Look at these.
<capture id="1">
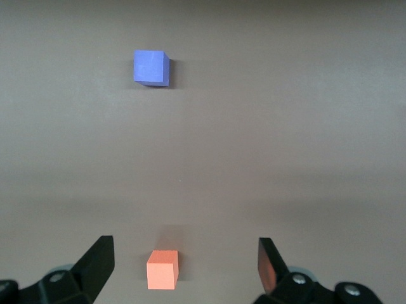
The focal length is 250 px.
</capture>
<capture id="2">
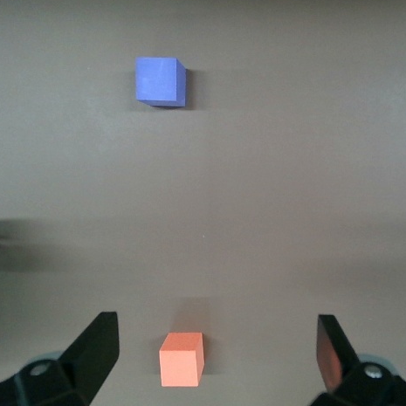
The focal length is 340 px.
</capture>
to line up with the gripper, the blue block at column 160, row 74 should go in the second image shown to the right.
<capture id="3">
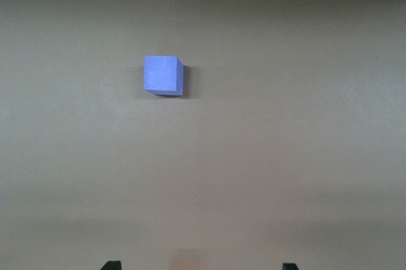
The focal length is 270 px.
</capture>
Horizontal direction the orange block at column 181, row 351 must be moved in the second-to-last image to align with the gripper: right.
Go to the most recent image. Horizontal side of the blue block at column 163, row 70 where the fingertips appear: right
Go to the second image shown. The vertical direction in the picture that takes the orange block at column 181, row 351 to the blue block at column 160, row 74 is up.
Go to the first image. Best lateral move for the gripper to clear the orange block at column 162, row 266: right.
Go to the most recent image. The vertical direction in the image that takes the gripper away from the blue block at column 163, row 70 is down.
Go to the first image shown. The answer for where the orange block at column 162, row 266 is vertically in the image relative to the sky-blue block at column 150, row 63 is down.
